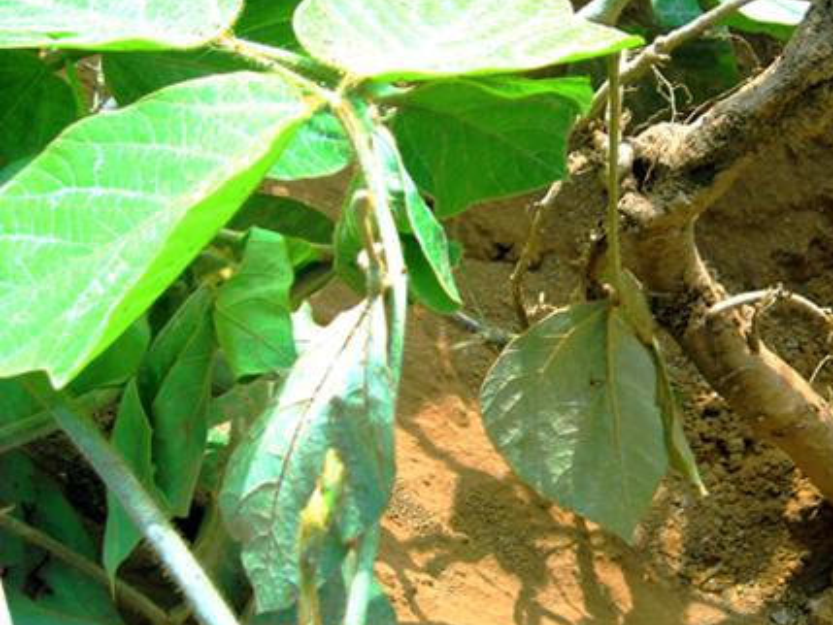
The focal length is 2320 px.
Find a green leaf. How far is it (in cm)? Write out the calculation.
Location: (451, 28)
Edge pixels: (296, 28), (633, 35)
Size in the image = √((633 - 296)² + (35 - 28)²) = 337 px
Actual size ≈ 12.0 cm
Distance = focal length · actual size / size in the image = 2320 · 12.0 / 337 = 82.6 cm
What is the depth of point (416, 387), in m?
1.18
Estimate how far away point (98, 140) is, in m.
0.80
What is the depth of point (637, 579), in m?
1.17
